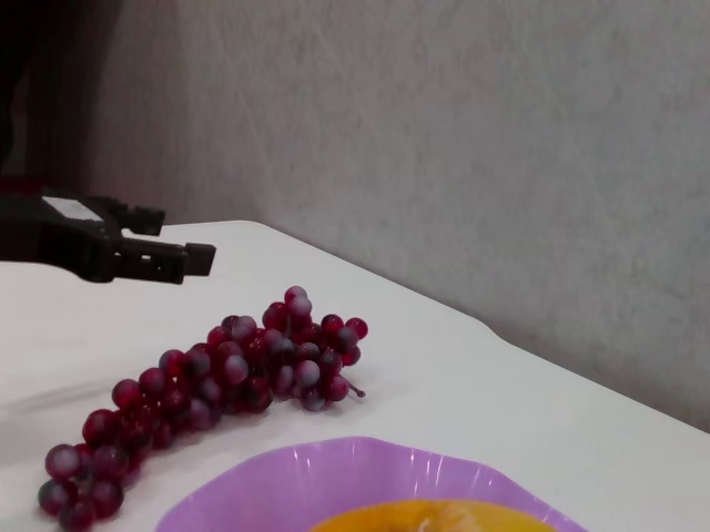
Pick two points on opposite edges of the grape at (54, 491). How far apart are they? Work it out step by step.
Real size ≈ 1.7 cm
Edges: (46, 482), (65, 504)
Size in the image = √((65 - 46)² + (504 - 482)²) = 29 px
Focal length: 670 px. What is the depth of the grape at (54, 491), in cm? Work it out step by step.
Distance = focal length × real size / size in the image = 670 × 1.7 / 29 = 39.3 cm
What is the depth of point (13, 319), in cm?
58.9
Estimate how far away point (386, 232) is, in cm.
84.4
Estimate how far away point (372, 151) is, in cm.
84.4
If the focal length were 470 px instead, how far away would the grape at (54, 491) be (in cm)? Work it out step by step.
Distance = focal length × real size / size in the image = 470 × 1.7 / 29 = 27.6 cm
